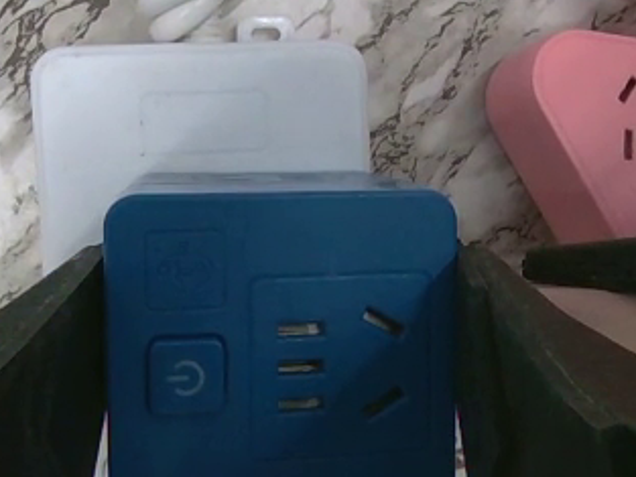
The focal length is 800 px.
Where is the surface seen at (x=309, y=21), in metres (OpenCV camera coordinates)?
(-0.002, -0.059, 0.214)

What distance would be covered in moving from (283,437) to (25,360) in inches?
1.99

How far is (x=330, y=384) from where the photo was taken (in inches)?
5.30

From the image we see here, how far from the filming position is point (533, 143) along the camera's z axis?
205mm

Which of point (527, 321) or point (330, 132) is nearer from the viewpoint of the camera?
point (527, 321)

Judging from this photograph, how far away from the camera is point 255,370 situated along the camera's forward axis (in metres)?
0.133

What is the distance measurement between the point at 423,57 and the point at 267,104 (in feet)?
0.191

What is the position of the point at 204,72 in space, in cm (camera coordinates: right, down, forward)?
(-2.6, -3.8, 18.1)

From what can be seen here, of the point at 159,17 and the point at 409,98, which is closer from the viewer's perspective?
the point at 159,17

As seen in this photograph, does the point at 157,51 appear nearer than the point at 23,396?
No

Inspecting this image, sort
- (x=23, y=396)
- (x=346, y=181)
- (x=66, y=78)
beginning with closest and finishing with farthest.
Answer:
1. (x=23, y=396)
2. (x=346, y=181)
3. (x=66, y=78)

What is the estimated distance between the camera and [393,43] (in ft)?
0.716

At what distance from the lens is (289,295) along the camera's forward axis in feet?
0.433

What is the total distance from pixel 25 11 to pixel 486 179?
5.27 inches

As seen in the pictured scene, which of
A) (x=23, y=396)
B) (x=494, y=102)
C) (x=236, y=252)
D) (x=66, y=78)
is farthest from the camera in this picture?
(x=494, y=102)

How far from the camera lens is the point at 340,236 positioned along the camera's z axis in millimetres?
132

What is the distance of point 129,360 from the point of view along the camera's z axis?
0.130 m

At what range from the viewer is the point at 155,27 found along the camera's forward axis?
7.48 inches

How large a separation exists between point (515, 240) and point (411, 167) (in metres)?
0.038

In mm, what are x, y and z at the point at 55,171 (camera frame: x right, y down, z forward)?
(-59, -15, 179)

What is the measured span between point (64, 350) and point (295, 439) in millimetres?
42

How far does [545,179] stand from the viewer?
0.210 meters
